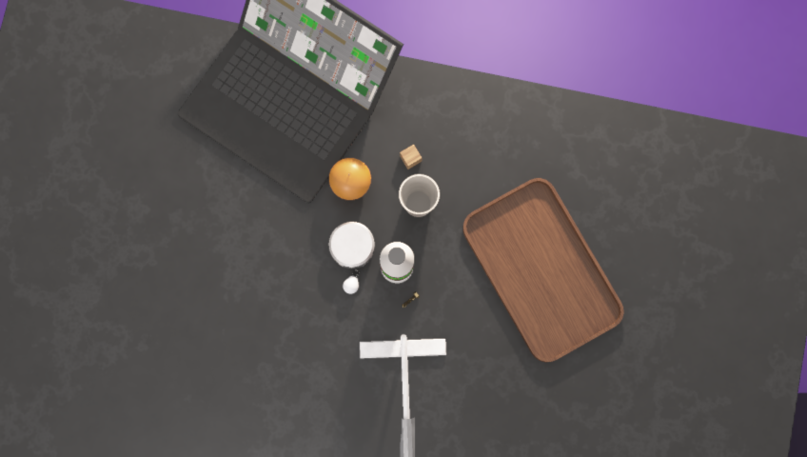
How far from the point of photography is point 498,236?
2201mm

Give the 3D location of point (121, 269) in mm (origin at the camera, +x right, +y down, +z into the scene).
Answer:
(-533, 78, 2192)

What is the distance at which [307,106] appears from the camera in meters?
2.23

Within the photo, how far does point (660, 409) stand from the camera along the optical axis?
2156 millimetres

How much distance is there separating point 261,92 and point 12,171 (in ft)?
1.63

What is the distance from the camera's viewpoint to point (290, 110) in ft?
7.30

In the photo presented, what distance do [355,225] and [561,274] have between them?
0.40m

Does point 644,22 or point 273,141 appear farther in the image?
point 644,22

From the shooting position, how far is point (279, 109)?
2.23m

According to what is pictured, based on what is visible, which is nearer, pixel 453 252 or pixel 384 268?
pixel 384 268

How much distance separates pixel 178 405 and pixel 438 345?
495 millimetres

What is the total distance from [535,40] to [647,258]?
1.15m

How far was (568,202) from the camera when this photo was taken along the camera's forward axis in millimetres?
2215

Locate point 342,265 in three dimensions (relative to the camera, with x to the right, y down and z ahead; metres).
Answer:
(-0.115, 0.068, 2.166)

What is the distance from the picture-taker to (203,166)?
7.291ft

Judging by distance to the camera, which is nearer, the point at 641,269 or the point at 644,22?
the point at 641,269

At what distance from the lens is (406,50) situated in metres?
3.19
